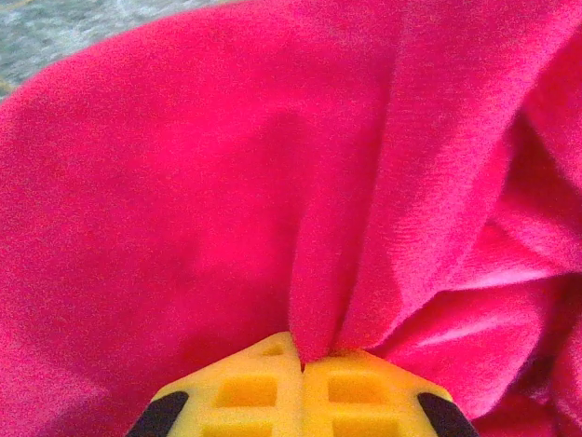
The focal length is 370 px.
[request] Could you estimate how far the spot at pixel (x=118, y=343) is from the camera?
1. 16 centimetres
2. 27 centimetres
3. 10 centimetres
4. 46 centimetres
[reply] 3
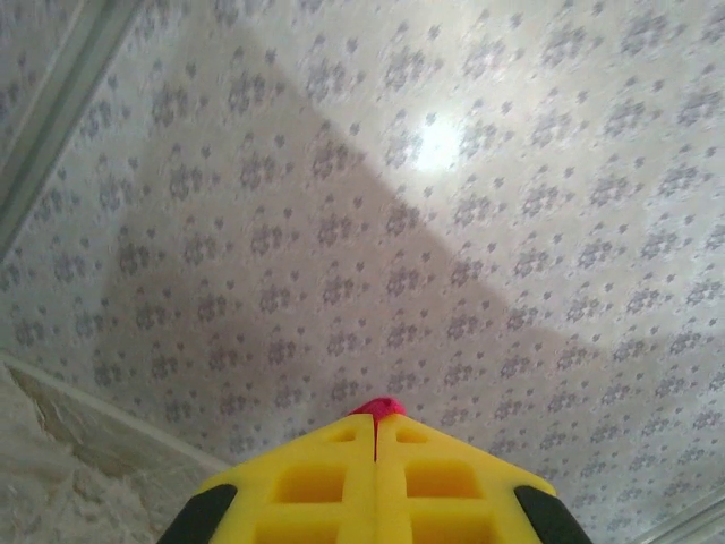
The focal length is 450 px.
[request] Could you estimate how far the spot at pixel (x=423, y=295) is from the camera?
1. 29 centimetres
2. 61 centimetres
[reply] 2
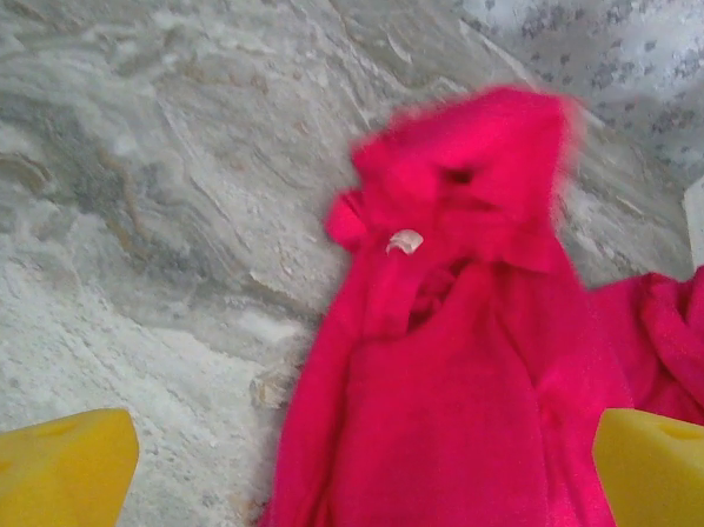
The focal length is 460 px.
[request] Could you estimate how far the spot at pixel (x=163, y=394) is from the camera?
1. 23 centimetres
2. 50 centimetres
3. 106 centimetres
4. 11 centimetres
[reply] 1
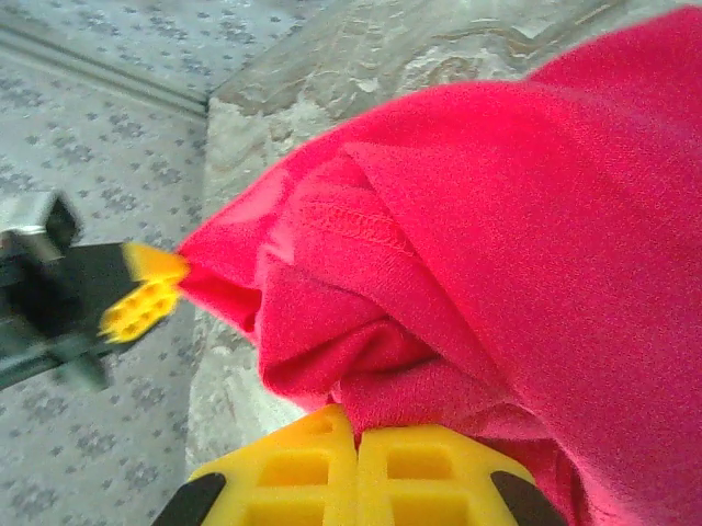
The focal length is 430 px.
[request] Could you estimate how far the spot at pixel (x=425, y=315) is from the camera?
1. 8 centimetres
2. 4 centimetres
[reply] 1
